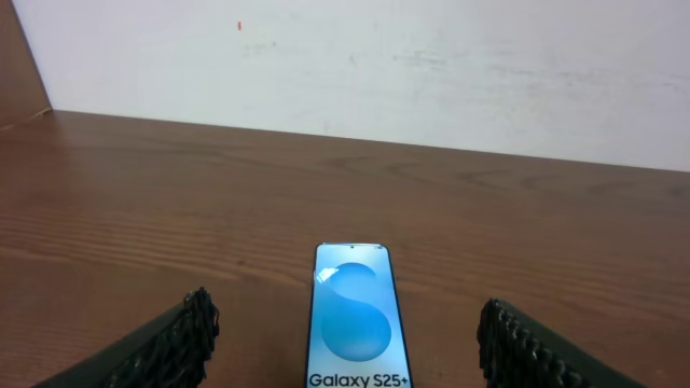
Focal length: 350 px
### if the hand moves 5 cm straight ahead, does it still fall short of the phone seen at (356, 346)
Yes.

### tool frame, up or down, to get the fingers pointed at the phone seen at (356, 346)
Down.

